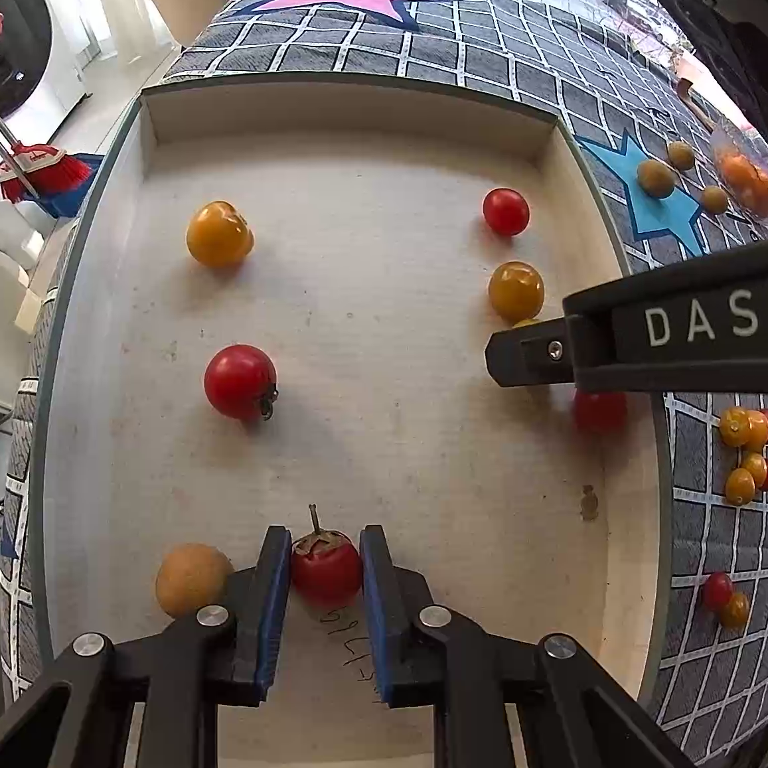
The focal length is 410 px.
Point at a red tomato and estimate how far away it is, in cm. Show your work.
Pixel: (239, 376)
Edges: (240, 344), (240, 419)
Size in pixels = 419 - 344 = 75 px
Real size ≈ 2.3 cm
Distance = focal length · real size / size in pixels = 410 · 2.3 / 75 = 12.6 cm
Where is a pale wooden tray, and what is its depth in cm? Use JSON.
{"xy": [361, 181], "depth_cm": 15.9}
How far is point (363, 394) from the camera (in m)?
0.141
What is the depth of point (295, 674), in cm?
12.3
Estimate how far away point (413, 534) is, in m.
0.133
